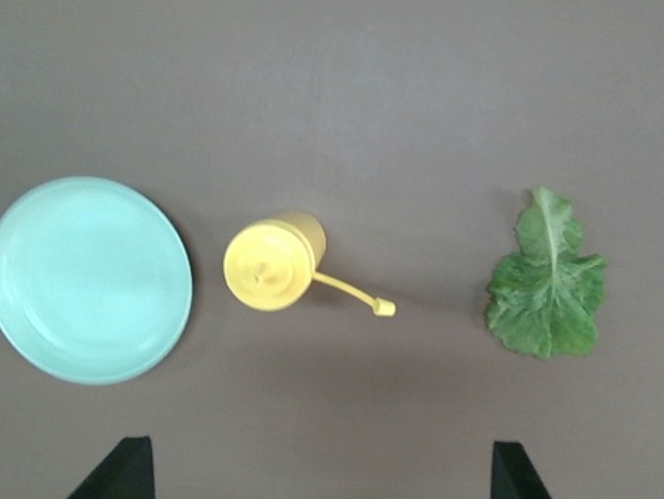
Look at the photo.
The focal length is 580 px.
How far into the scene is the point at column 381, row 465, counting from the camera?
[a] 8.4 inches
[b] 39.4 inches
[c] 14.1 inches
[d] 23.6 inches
[d]

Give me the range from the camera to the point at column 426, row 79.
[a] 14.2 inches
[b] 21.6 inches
[b]

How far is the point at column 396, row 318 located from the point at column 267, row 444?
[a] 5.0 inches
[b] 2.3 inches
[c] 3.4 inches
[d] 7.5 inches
[d]

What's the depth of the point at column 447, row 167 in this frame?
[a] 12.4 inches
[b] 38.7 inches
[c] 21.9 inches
[c]

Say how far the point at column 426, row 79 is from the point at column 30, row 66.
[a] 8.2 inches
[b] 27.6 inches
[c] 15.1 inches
[c]

